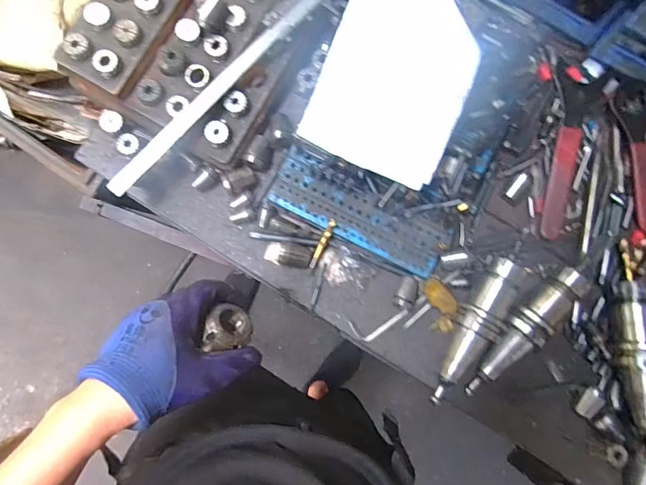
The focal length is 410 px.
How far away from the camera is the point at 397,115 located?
43.4 centimetres

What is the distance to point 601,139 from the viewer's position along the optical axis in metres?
0.561

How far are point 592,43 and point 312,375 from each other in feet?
3.507

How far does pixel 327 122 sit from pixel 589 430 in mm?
492

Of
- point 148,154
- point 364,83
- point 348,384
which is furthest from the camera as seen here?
point 348,384

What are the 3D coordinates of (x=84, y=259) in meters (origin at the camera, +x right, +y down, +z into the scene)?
(-0.765, 0.055, 1.312)

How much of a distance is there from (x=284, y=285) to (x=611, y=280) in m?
0.416

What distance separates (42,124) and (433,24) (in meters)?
0.702

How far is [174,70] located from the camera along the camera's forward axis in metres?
0.498

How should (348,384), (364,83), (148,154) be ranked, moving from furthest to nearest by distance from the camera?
(348,384) → (148,154) → (364,83)

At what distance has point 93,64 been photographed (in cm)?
47.5

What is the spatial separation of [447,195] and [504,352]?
204 millimetres

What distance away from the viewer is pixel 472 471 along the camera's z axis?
48.40 inches

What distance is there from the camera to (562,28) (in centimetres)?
54.1

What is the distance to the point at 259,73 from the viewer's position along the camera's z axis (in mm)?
547

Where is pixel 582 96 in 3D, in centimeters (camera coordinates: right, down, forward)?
(33.8, -19.0, 53.4)

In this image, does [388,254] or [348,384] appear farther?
[348,384]

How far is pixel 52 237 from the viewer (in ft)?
4.229

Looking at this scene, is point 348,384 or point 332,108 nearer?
point 332,108

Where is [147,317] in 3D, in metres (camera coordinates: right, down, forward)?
(-0.144, 0.061, 0.335)

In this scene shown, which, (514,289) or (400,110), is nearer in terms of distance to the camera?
(400,110)

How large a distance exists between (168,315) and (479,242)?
402mm

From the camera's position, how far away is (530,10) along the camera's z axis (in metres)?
0.549
